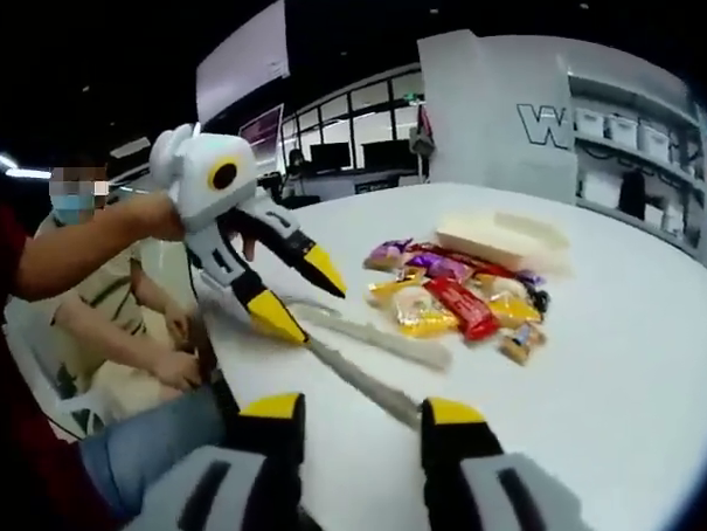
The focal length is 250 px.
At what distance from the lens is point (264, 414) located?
0.080 metres

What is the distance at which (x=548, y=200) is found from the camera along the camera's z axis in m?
0.767

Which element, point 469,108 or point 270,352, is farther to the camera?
point 469,108

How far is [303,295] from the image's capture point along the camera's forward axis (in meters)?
0.250

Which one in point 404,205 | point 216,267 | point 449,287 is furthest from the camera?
point 404,205

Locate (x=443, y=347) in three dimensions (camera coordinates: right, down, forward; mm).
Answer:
(64, 58, 158)

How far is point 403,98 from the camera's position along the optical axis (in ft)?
9.721

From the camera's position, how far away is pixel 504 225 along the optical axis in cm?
37.1

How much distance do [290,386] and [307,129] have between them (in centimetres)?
527.9

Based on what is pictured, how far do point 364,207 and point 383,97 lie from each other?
11.657 feet

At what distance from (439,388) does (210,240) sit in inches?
7.88

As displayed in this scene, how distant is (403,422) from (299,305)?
0.151 meters

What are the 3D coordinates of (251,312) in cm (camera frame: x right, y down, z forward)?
(-7.4, 3.3, 16.4)

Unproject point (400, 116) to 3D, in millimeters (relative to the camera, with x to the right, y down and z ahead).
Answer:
(671, -2247, 3131)

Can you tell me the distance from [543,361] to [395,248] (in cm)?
20.6

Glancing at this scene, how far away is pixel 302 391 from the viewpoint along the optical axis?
137 millimetres

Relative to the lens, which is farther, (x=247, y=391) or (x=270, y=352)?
(x=270, y=352)

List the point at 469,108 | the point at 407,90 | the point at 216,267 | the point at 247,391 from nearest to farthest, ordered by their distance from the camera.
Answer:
the point at 247,391 < the point at 216,267 < the point at 469,108 < the point at 407,90

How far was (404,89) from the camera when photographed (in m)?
2.878

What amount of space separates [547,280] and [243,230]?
0.336m

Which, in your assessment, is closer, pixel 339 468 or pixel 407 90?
pixel 339 468

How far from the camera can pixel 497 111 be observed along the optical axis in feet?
5.920

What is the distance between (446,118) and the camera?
2.133 metres
